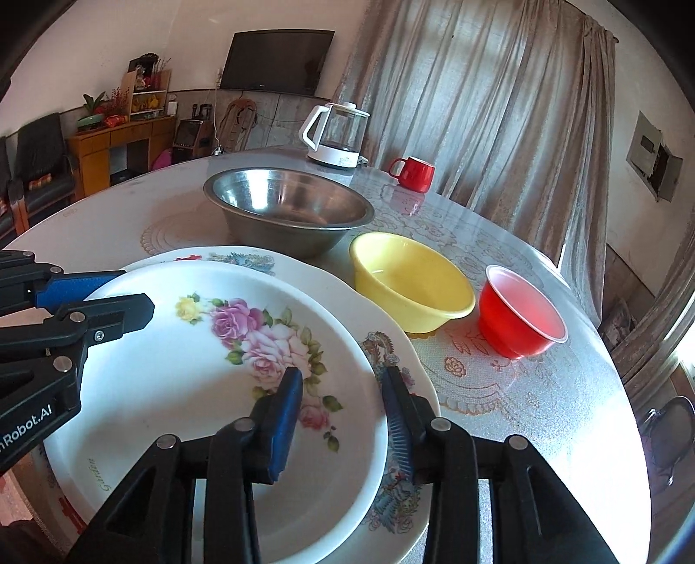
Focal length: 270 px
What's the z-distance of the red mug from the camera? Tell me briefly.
About 63.3 centimetres from the camera.
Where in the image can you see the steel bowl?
(289, 211)
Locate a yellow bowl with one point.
(411, 282)
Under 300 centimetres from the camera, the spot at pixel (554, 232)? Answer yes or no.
Yes
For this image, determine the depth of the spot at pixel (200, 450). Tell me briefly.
About 6.6 centimetres.
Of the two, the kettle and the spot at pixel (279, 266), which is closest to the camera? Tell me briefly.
Going with the spot at pixel (279, 266).
